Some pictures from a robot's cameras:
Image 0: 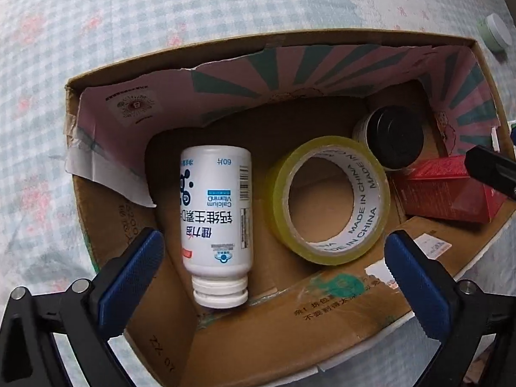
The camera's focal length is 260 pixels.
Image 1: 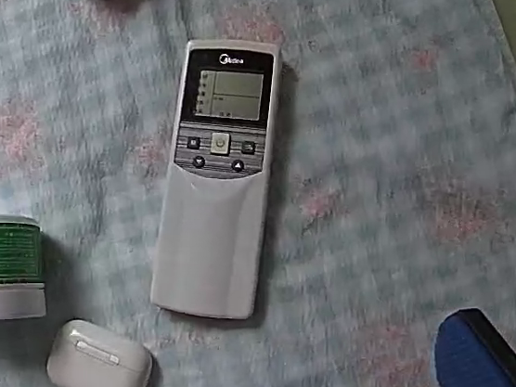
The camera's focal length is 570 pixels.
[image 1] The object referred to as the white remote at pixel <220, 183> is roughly 16 centimetres long.
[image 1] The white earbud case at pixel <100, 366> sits 32 centimetres from the camera.
